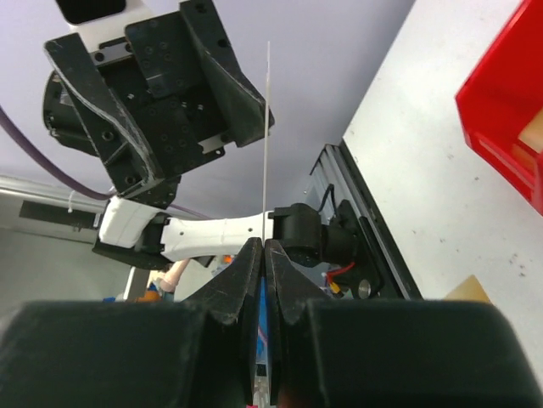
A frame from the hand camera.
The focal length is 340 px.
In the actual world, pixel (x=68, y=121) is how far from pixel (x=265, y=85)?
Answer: 47.2 centimeters.
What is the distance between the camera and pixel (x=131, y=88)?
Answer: 22.4 centimeters.
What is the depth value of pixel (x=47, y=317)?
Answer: 3.2 centimeters.
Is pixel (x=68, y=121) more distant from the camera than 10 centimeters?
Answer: Yes.
